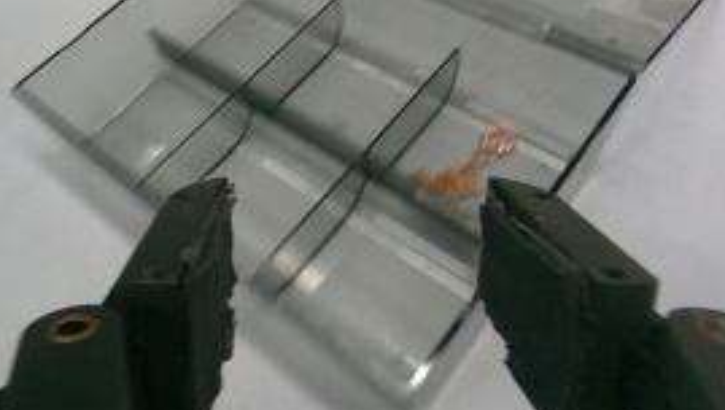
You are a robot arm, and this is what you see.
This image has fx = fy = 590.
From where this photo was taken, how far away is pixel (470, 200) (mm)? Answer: Around 214 mm
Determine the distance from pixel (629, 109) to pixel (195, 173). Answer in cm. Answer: Around 17.3 cm
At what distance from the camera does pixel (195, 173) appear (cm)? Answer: Around 23.4 cm
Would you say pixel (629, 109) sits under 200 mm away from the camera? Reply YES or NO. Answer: NO
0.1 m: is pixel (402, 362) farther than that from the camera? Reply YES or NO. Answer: YES
